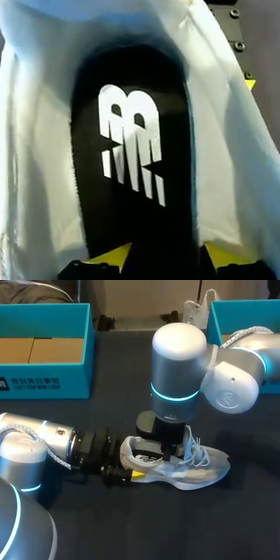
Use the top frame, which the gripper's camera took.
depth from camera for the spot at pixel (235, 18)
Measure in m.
0.093 m.
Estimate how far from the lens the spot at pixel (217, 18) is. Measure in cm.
The spot at pixel (217, 18) sits about 9.3 cm away.
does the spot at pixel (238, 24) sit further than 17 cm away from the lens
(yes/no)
no
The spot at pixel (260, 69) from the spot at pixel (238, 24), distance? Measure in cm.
About 5.4 cm apart.
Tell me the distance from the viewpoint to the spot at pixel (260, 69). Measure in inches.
Roughly 5.2 in.
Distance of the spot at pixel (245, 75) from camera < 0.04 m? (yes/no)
no
